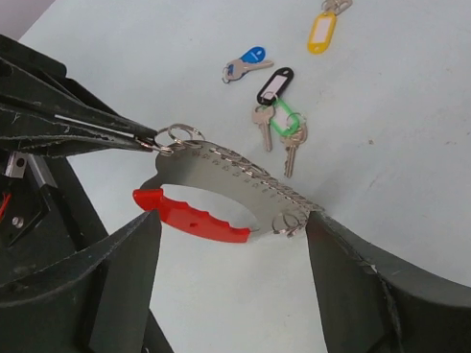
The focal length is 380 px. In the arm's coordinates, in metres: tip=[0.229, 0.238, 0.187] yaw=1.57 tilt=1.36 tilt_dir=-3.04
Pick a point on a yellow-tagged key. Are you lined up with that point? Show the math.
Yellow-tagged key: pixel (322, 30)
Spot straight below the gripper: (326, 284)
Error right in the image ~ 0.025 m
Error up in the image ~ 0.242 m
Image right, in the arm's axes = (cos(yaw), sin(yaw)) = (cos(1.57), sin(1.57)) = (0.001, 1.000)
Image up, in the arm's axes = (-sin(yaw), cos(yaw)) = (-1.000, 0.001)
Move = error right * image right + error up * image up = 0.025 * (0.001, 1.000) + 0.242 * (-1.000, 0.001) = (-0.242, 0.025) m
New position = tip + move = (0.229, 0.238) + (-0.242, 0.025) = (-0.013, 0.263) m
Distance to move = sqrt((-0.242)**2 + 0.025**2) = 0.243 m
Lined up (within 0.02 m)? 0.243 >= 0.02, so no
